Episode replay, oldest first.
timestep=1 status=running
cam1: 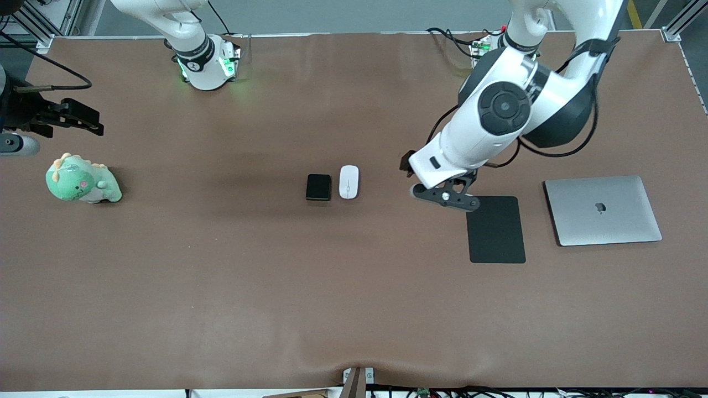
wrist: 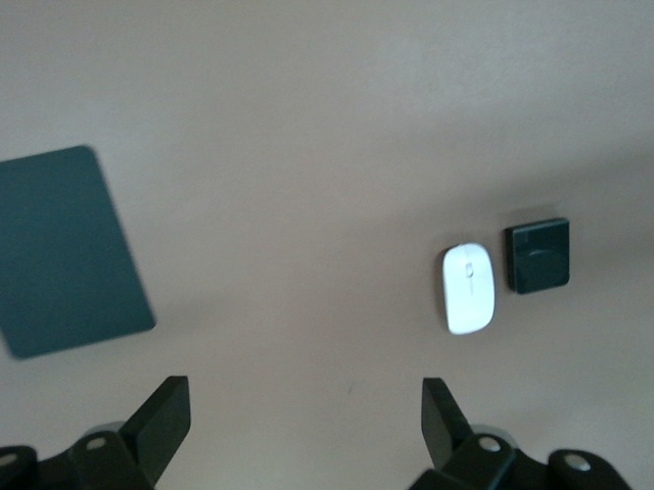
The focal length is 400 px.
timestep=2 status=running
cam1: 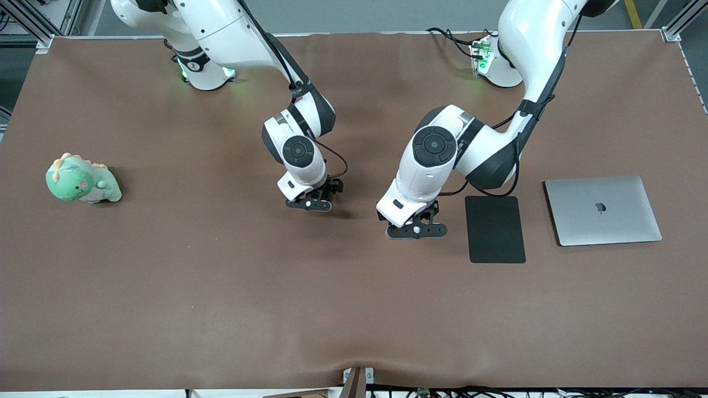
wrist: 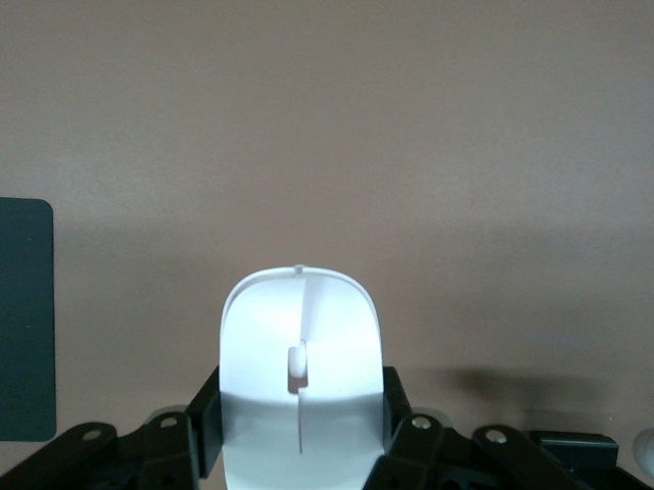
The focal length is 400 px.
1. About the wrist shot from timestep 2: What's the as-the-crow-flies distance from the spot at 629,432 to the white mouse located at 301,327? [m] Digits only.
0.393
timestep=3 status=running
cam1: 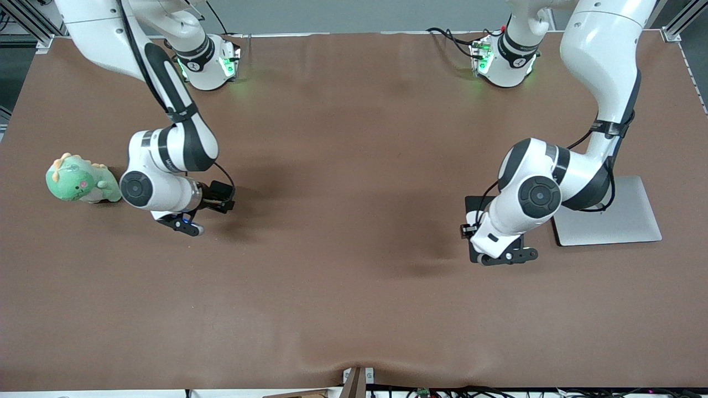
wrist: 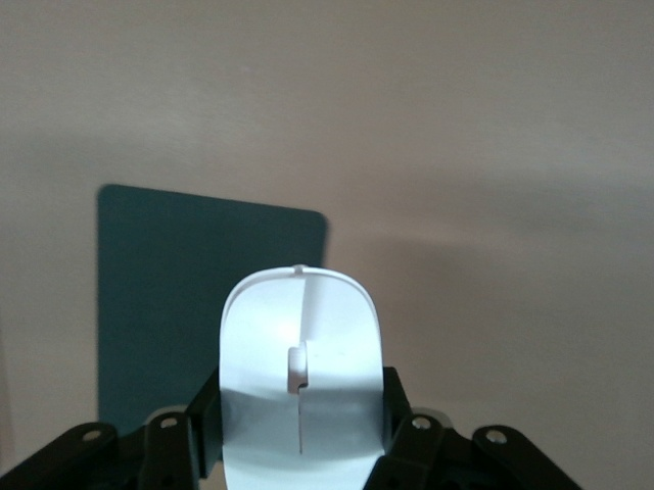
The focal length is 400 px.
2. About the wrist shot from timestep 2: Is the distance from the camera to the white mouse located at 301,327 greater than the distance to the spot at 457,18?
no
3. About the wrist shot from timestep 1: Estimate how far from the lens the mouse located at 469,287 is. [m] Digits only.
0.458
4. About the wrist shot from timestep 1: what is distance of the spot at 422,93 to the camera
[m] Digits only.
0.419
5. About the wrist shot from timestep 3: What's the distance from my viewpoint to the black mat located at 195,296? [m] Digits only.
0.284
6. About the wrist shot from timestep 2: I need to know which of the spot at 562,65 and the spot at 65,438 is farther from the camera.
spot at 562,65
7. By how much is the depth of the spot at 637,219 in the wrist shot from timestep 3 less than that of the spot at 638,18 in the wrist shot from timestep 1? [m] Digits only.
0.170
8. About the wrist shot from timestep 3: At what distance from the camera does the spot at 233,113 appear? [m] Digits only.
0.257
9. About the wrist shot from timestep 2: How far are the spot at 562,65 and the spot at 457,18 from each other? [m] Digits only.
0.097
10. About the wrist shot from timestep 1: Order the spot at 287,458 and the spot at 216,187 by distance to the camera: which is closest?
spot at 216,187
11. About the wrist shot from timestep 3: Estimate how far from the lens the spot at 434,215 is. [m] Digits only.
0.263
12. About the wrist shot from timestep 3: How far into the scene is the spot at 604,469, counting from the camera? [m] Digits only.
0.296
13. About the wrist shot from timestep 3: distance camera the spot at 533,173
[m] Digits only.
0.254
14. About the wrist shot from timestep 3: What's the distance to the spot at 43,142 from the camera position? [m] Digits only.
0.267
